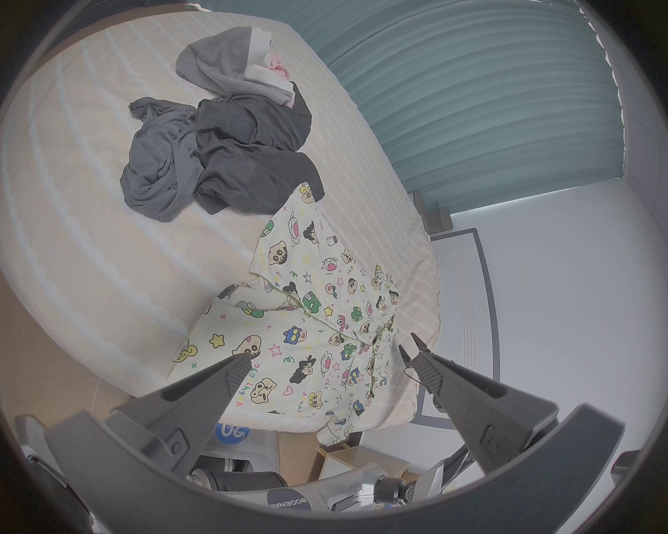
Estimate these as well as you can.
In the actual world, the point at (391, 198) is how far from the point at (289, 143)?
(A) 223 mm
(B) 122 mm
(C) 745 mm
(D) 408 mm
C

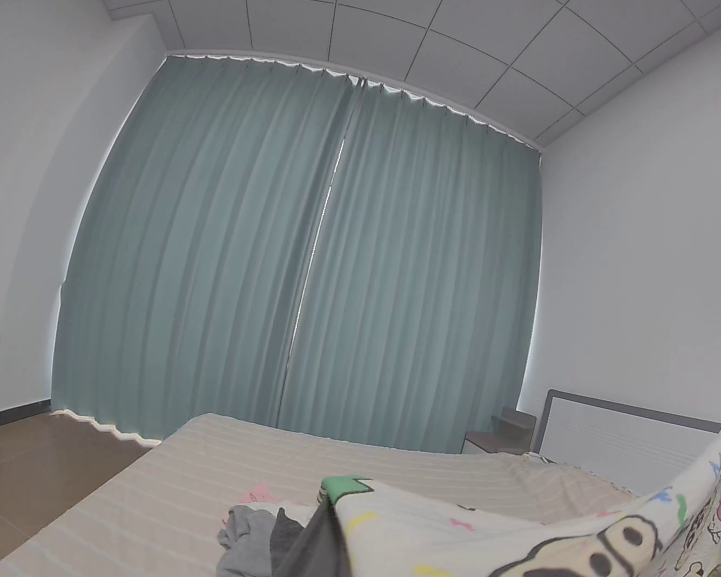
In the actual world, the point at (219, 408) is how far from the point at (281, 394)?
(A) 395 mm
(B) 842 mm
A

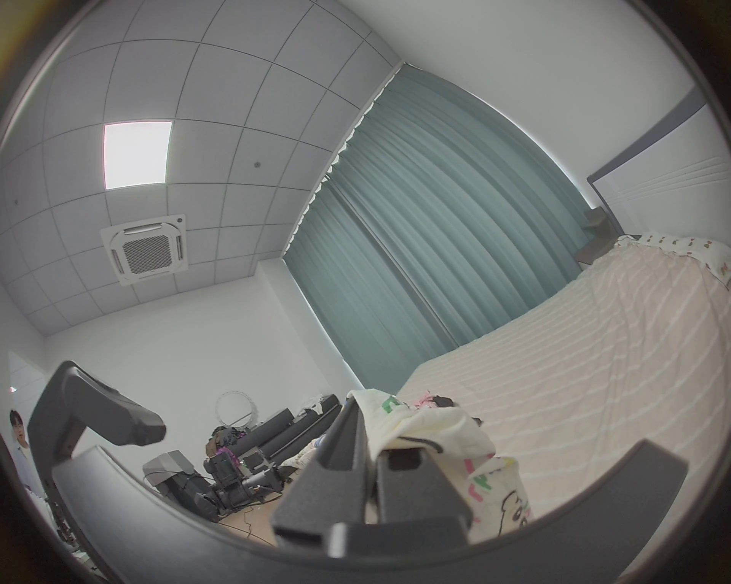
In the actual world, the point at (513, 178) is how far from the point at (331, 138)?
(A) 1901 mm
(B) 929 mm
A

